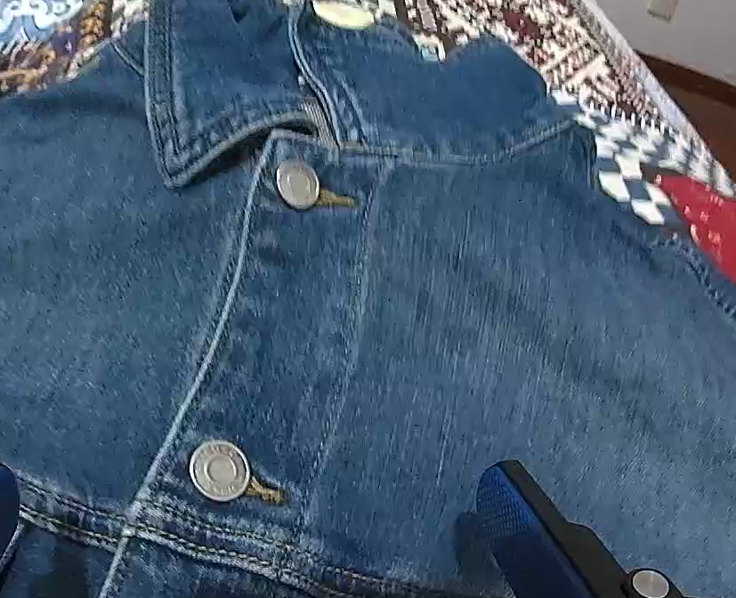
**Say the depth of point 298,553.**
12.5 cm

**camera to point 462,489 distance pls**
14.6 cm

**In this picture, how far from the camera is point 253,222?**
17.4 cm

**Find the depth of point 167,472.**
12.7 cm

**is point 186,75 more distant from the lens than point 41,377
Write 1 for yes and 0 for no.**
1

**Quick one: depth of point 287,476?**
13.6 cm

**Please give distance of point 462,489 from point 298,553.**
4.9 cm

